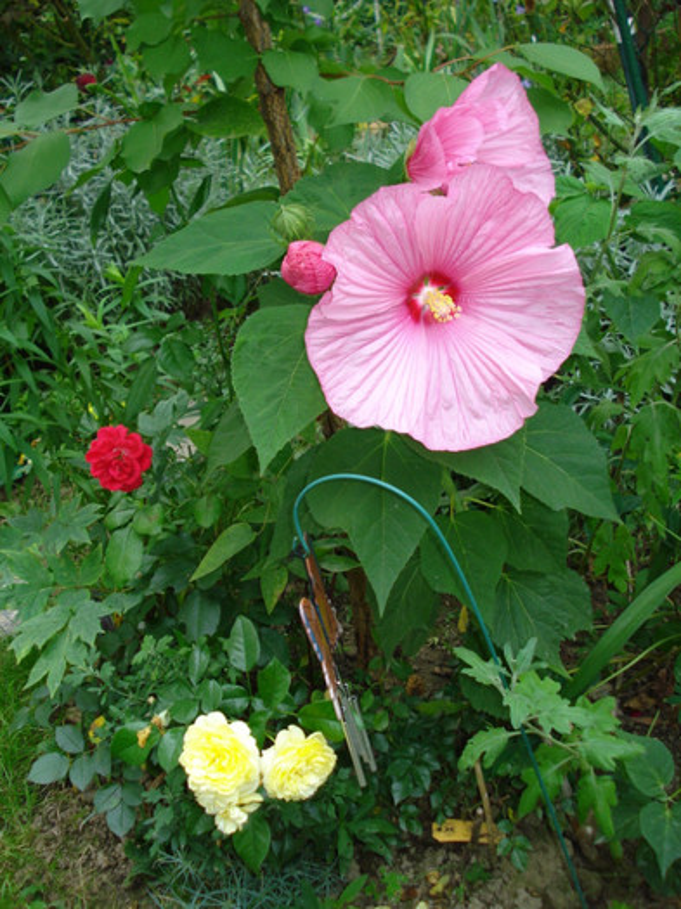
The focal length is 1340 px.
The segment joining the small yellow label tag at x=463, y=831 and pixel x=316, y=270 has a length of 65.3 cm.
The distance from the camera to the small yellow label tag is 137.8 cm.
Between the large pink hibiscus flower at x=444, y=310 and the large green leaf at x=373, y=504, the distance is 18.2 cm.
The z-distance from the camera to the large green leaf at x=373, y=504 is 111.5 cm.
From the camera's viewpoint, the farther of pixel x=316, y=270 and pixel x=233, y=430 is pixel x=233, y=430.
